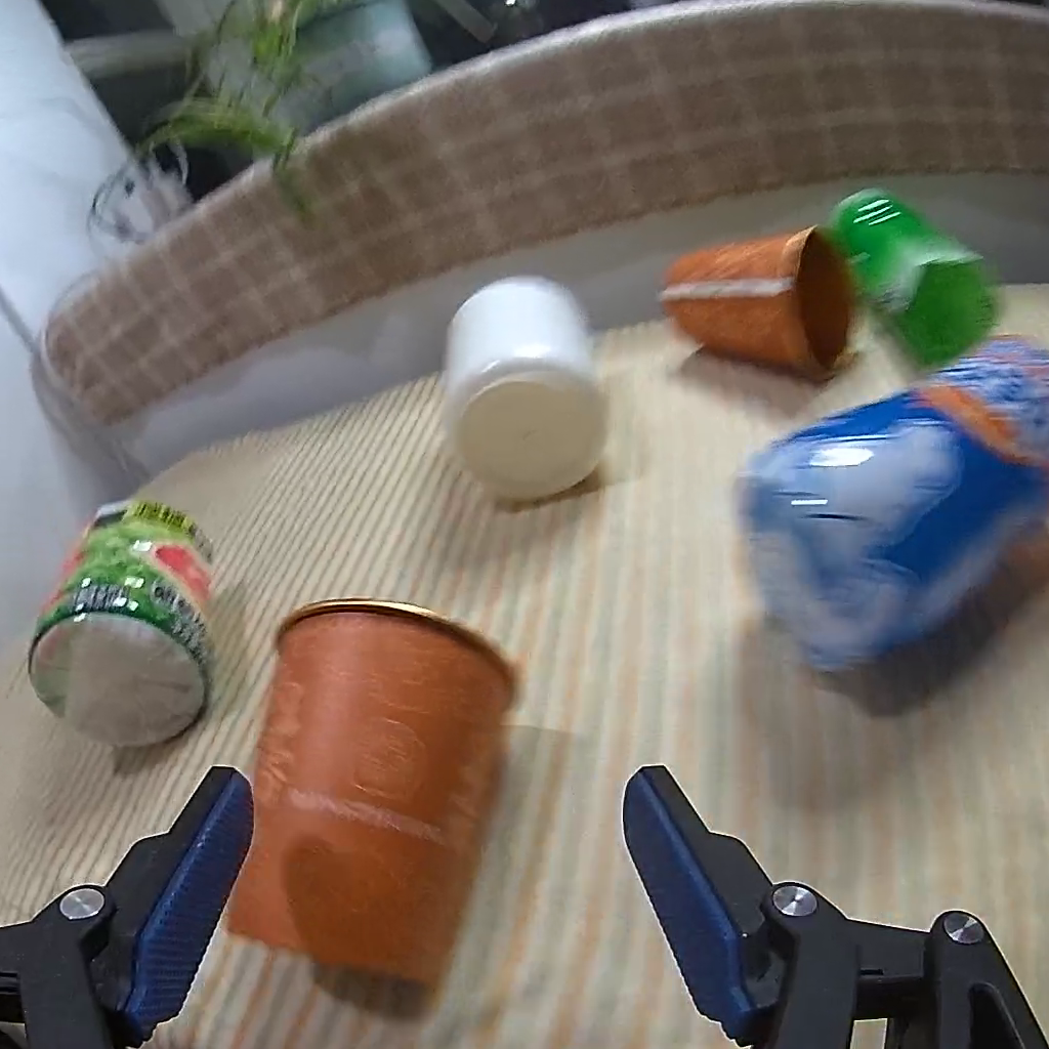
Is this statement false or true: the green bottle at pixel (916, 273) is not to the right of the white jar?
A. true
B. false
B
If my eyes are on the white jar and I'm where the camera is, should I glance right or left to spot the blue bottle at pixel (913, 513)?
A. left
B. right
B
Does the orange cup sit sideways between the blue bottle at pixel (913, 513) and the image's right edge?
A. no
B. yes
A
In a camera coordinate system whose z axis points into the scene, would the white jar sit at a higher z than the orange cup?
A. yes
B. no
A
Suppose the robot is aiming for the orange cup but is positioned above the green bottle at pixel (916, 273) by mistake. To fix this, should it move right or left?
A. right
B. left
B
